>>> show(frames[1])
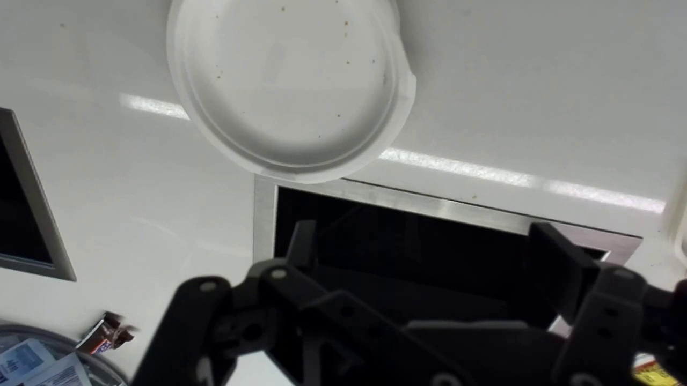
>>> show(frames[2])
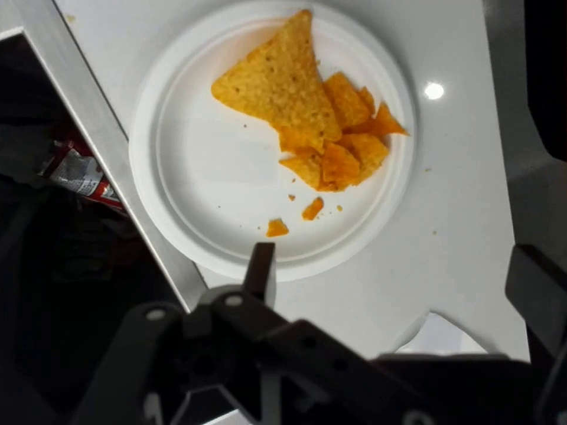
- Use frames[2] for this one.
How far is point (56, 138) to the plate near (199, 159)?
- About 12.4 in.
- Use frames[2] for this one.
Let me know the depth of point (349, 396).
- 2.9 in, roughly.
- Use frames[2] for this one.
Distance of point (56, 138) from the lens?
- 18.8 in or so.
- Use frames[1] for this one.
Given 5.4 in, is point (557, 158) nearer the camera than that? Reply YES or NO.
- NO.
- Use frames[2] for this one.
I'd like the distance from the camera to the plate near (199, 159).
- 9.2 in or so.
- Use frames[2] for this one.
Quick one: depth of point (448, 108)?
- It's roughly 9.9 in from the lens.
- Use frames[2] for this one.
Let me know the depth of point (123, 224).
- Roughly 23.6 in from the viewpoint.
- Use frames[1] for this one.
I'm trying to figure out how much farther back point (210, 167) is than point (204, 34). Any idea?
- Close to 2.3 in.
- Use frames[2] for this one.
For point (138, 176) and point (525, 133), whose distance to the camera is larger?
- That's point (525, 133).
